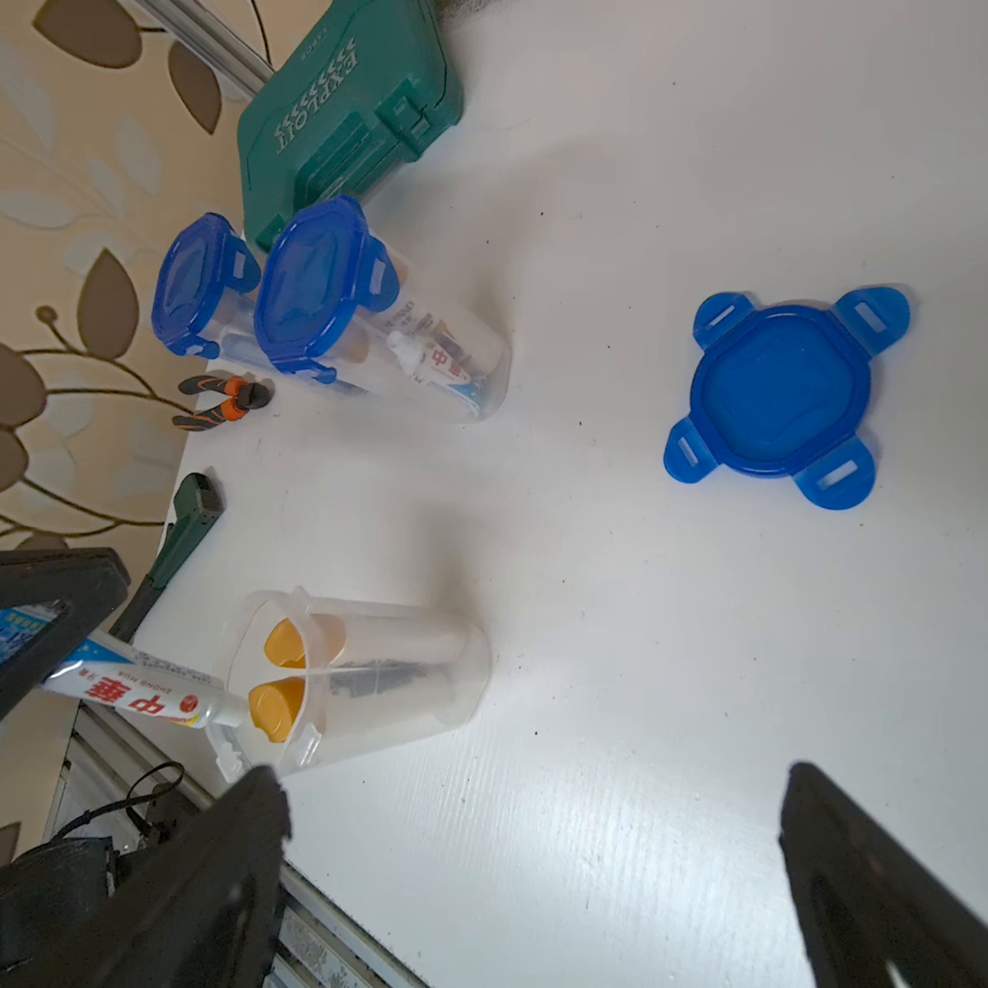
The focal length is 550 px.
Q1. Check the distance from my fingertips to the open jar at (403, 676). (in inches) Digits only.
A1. 8.5

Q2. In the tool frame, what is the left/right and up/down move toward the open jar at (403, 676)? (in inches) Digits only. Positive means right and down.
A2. -2.6, 5.1

